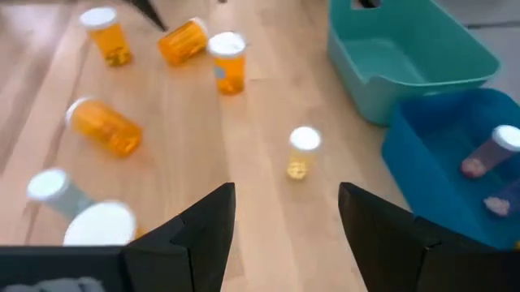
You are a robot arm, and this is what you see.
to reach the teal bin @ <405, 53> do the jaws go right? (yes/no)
Yes

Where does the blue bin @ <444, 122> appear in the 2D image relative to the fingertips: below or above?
The blue bin @ <444, 122> appears above the fingertips in the 2D image.

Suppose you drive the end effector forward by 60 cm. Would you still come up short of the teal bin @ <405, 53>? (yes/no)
No

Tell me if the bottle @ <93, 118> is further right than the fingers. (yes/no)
No

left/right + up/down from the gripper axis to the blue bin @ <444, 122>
The alignment correction needed for the blue bin @ <444, 122> in gripper coordinates is 20.5 cm to the right and 2.4 cm down.

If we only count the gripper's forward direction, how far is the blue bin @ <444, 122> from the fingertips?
Along the tool axis, the blue bin @ <444, 122> sits beyond the tool tip by 20.0 cm.

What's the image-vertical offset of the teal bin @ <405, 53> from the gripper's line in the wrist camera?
From the hand camera's perspective, the teal bin @ <405, 53> is offset from the gripper centerline by 5.2 cm up.

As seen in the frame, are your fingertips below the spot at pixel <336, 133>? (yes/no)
Yes.

